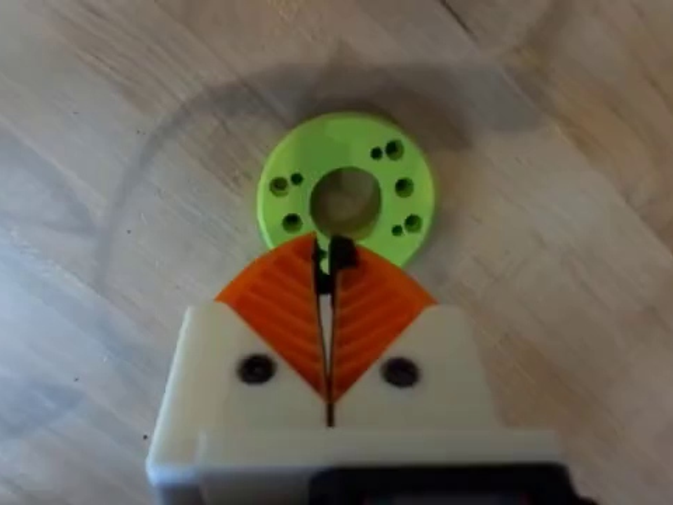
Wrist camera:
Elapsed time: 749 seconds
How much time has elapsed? 749 seconds
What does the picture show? A pale gripper with orange fingers reaches the edge of a bright green ring with holes in it, on a wooden surface.
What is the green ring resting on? The green ring is resting on a wooden surface.
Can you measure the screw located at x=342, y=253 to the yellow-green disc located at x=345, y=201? 0.079 metres
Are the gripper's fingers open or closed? Nearly closed
